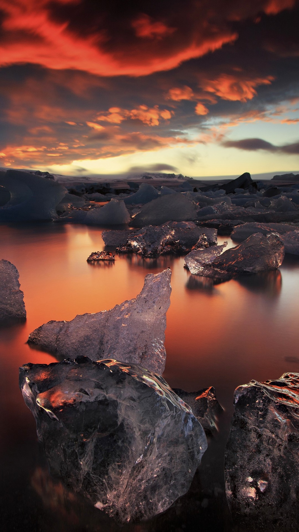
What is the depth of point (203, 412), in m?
0.714
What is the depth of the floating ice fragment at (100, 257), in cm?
244.9
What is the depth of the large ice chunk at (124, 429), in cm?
54.6
